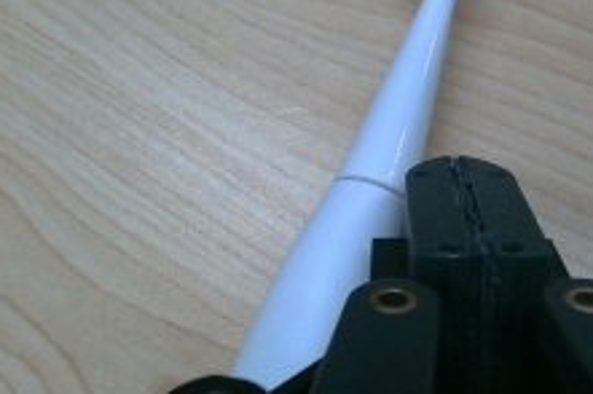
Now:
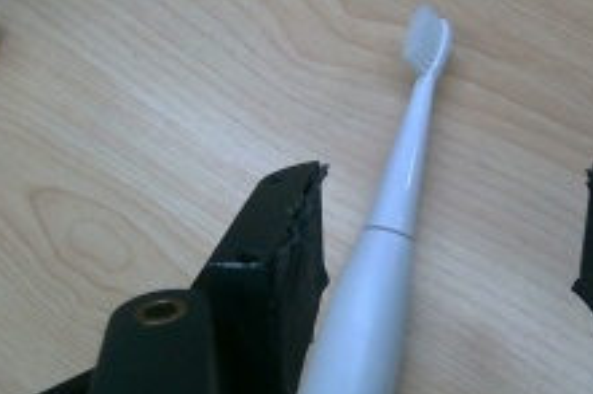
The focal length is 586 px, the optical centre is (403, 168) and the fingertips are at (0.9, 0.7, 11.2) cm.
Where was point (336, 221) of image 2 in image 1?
[292, 181]
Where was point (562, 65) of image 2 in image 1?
out of view
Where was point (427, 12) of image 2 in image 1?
out of view
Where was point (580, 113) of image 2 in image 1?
out of view
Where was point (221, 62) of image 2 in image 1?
out of view
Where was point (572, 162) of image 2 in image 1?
out of view
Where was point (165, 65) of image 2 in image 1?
out of view
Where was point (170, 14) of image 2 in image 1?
out of view
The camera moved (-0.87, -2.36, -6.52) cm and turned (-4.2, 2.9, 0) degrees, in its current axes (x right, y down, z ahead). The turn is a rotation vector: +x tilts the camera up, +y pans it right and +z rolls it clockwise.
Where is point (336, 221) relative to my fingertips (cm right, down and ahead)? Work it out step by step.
In image 1: (292, 181)
Lens distortion: small
With the camera's turn undone = (292, 181) rotated by (4.2, -2.9, 0) degrees = (261, 138)
Parallax in y = 138 - 221 = -83 px
Pixels from centre = 138 - 168 = -30 px
Depth = (focal length * move down - pixels from centre * move ahead) / parallax = (586 * (-2.36) - (-30) * (-6.52)) / (-83) = (-1382.96 - 195.6) / (-83) = -1578.56 / (-83) = 19.0 cm
Right of the camera = (x - centre x) * depth / focal length = (336 - 403) * 19.0 / 586 = -2.2 cm
Down from the camera = (y - centre y) * depth / focal length = (221 - 168) * 19.0 / 586 = 1.7 cm
From the fingertips = (right, down, depth) - fingertips = (-2.2, 1.7, 19.0) - (0.9, 0.7, 11.2) = (-3.1, 1.0, 7.8) cm
Between the fingers? no
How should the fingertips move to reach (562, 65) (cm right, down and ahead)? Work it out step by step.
In image 1: out of view, so can't triangulate
Depth by eye ~ 21.3 cm
Right of the camera = (x - centre x) * depth / focal length = (562 - 403) * 21.3 / 586 = 5.8 cm
Down from the camera = (y - centre y) * depth / focal length = (65 - 168) * 21.3 / 586 = -3.7 cm
From the fingertips = (right, down, depth) - fingertips = (5.8, -3.7, 21.3) - (0.9, 0.7, 11.2) = (4.9, -4.4, 10.1) cm
Between the fingers? no
